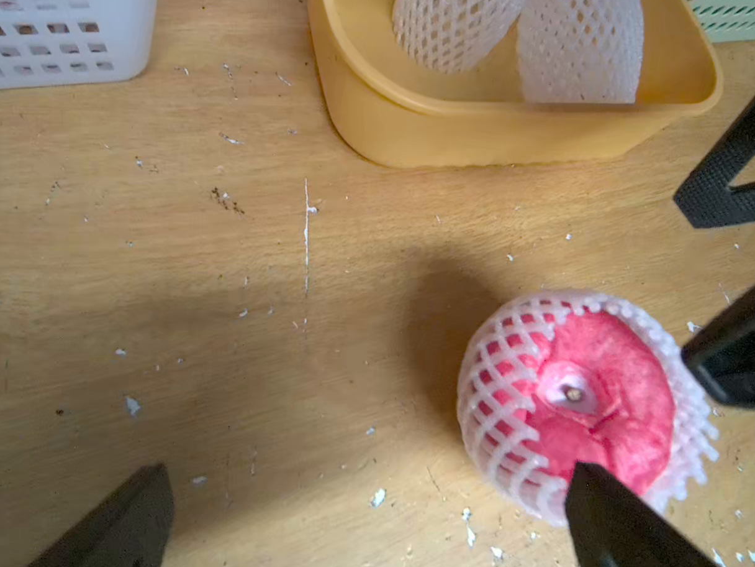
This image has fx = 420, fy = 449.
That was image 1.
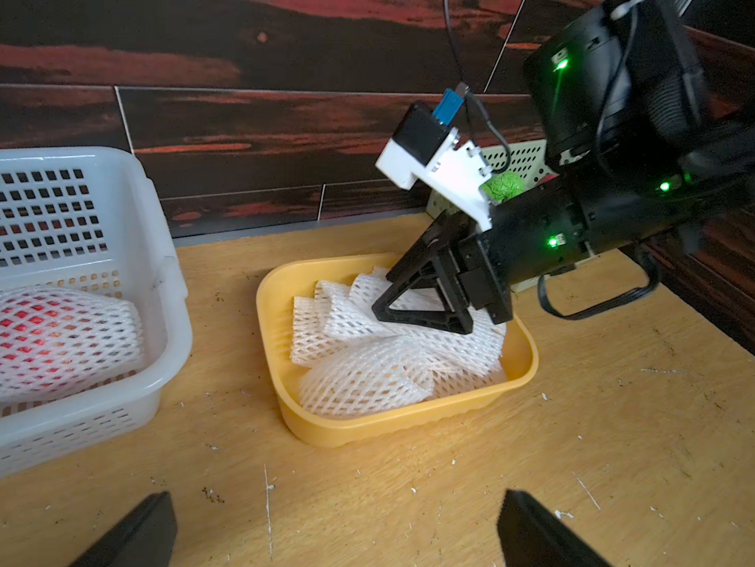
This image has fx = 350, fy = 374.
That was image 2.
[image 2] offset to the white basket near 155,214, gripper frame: Left by 13.9 centimetres; up by 2.9 centimetres; forward by 21.9 centimetres.
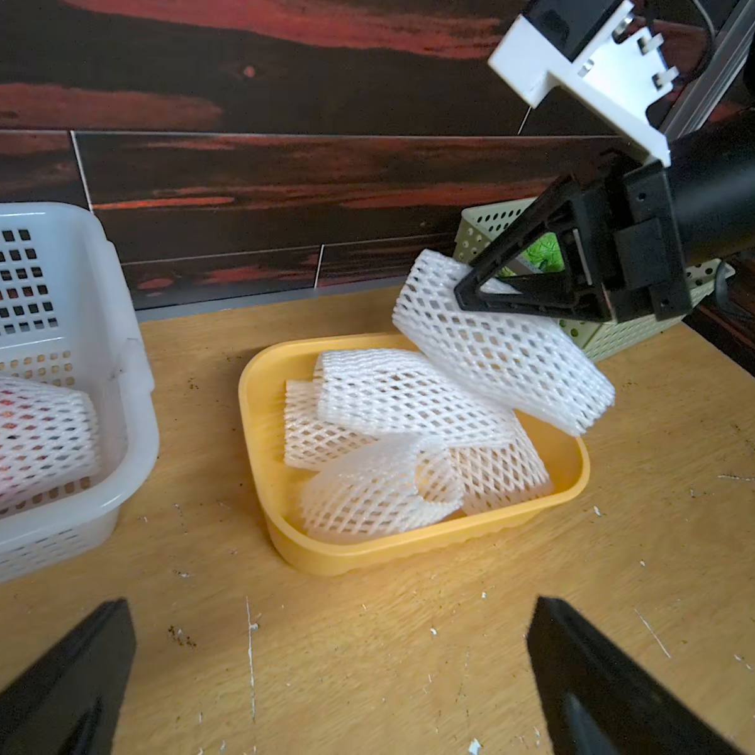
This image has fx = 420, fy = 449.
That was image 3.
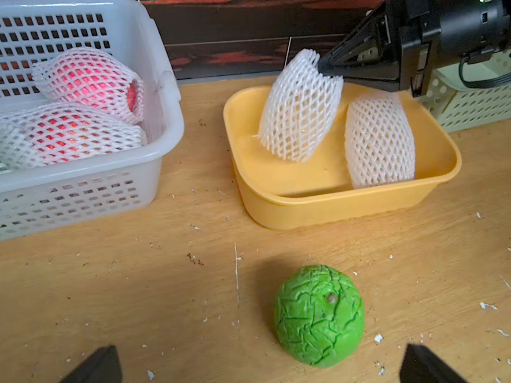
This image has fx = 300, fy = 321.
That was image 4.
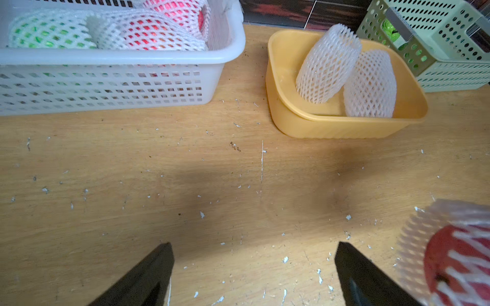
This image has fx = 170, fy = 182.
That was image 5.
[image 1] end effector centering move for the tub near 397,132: Right by 1.7 centimetres; up by 4.4 centimetres.
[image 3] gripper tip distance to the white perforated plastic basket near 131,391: 17.6 centimetres.
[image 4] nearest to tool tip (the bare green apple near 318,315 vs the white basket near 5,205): The bare green apple.
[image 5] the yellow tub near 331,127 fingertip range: 19.0 centimetres.
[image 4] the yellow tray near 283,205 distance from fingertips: 17.3 centimetres.
